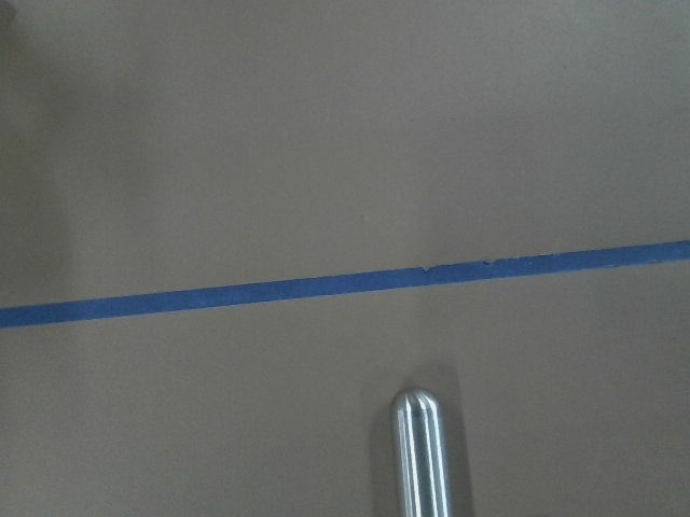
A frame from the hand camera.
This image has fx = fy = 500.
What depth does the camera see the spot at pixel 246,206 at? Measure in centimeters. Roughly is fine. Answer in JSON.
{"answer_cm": 26}

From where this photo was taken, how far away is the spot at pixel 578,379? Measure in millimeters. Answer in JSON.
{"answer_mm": 254}

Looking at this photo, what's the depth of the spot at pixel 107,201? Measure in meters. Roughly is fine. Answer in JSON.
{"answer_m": 0.25}

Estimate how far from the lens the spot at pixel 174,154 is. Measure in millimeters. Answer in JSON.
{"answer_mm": 258}

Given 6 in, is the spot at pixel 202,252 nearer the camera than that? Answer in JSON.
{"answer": false}

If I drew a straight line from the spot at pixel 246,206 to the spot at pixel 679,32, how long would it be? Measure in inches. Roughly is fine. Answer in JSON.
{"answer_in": 10}

